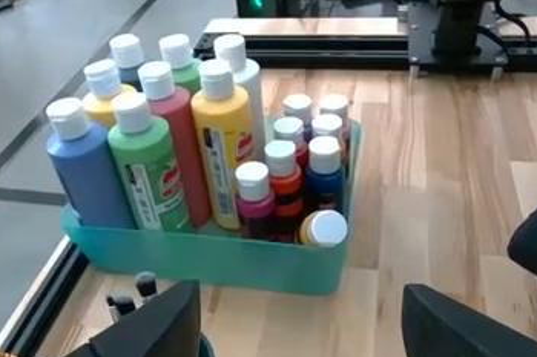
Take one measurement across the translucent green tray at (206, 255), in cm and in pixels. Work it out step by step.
Actual span ≈ 24.2 cm
Opposite edges: (69, 237), (343, 268)
Apparent span = sqrt((343 - 69)^2 + (268 - 237)^2) = 276 px
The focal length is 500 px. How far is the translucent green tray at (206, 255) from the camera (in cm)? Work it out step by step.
Distance = focal length * actual span / apparent span = 500 * 24.2 / 276 = 43.8 cm
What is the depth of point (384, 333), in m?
0.398
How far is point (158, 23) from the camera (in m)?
3.011
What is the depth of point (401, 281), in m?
0.435
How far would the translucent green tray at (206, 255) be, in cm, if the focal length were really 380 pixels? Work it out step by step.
Distance = focal length * actual span / apparent span = 380 * 24.2 / 276 = 33.3 cm
